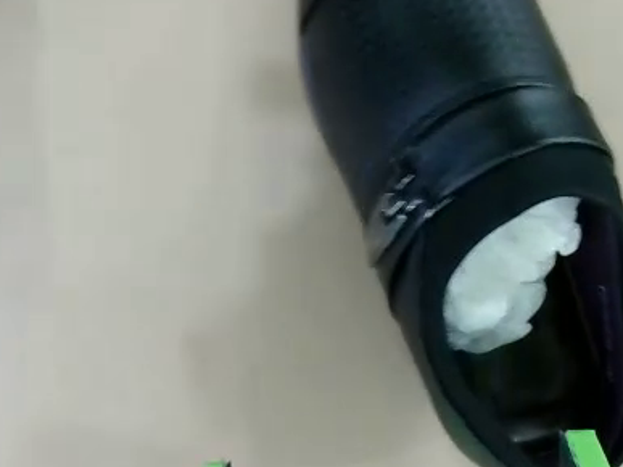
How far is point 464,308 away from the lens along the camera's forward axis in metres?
0.184

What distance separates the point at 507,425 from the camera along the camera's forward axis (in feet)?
0.648

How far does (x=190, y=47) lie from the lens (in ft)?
0.764

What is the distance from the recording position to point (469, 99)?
0.166 metres

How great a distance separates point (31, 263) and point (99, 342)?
0.157 ft

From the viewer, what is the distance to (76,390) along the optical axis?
0.257 metres

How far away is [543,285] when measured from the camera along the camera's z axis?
195 mm

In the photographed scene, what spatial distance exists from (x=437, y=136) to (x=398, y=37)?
0.039m

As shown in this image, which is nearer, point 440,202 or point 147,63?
point 440,202

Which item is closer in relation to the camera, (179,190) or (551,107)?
(551,107)

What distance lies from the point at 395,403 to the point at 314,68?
152 mm

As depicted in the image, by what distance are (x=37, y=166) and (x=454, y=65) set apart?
0.179m

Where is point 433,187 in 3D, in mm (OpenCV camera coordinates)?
(35, -13, 164)

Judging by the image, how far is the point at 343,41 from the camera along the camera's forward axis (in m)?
0.197

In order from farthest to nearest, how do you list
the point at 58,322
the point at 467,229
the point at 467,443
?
the point at 58,322
the point at 467,443
the point at 467,229

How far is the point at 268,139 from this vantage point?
0.239 m

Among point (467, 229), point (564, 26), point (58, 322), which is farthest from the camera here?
point (58, 322)

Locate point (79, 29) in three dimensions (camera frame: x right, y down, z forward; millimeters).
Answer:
(-102, -89, 231)

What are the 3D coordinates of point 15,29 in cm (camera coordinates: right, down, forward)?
(-13.5, -9.3, 22.9)

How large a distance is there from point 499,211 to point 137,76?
6.31 inches

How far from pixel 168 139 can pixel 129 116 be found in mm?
20

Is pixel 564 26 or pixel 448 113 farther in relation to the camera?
pixel 564 26

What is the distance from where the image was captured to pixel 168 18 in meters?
0.231
